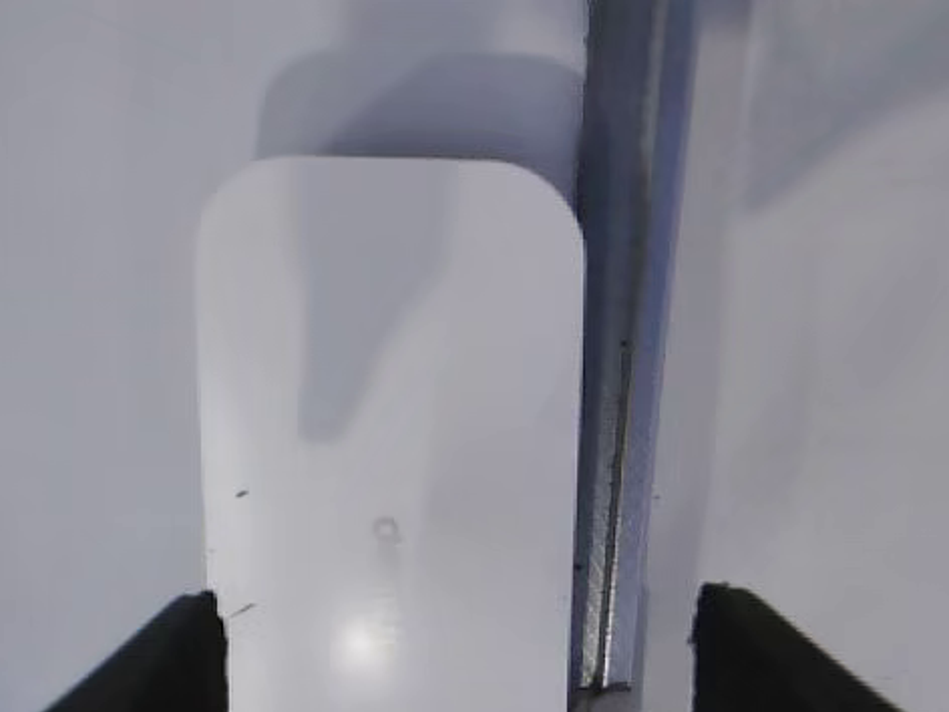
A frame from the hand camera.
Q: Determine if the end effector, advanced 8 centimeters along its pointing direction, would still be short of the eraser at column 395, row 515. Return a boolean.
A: False
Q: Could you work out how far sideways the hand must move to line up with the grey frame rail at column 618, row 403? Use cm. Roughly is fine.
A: 3 centimeters right
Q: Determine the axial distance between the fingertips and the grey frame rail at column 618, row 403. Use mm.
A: 73 millimeters
